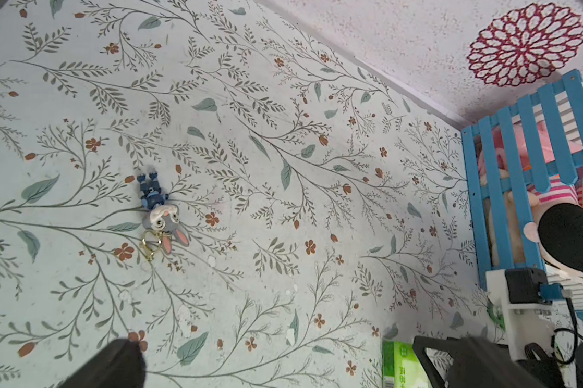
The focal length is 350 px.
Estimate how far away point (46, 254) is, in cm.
29.8
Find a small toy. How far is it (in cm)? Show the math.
Position in the image: (160, 222)
Opposite edges: (142, 174), (170, 253)
Apparent size = sqrt((170 - 142)**2 + (253 - 174)**2) = 84 px
True size ~ 8.6 cm
Distance = focal length * true size / apparent size = 350 * 8.6 / 84 = 35.8 cm
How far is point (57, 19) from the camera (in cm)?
37.9
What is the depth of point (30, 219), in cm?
30.2
